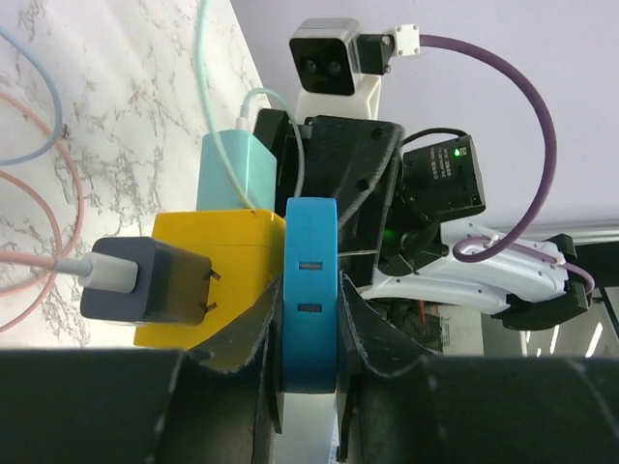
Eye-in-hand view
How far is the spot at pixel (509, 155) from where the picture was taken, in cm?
69.3 centimeters
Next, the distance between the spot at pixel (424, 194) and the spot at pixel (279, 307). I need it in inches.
8.1 inches
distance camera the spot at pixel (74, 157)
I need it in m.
0.282 meters
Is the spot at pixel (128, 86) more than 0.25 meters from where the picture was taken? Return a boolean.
true
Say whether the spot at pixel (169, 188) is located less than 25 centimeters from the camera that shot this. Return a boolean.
false
